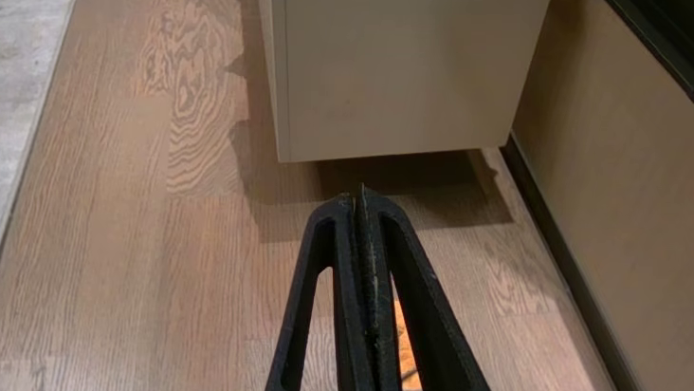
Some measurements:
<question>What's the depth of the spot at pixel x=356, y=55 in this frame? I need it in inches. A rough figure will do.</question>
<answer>34 in.</answer>
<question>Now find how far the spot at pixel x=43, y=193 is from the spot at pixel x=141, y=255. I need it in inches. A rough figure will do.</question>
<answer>10 in.</answer>
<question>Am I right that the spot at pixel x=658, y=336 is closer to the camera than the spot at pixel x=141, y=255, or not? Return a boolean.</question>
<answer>True</answer>
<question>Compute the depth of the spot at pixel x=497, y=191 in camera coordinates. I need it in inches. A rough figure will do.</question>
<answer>44 in.</answer>
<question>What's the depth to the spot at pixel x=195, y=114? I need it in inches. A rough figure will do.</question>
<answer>49 in.</answer>
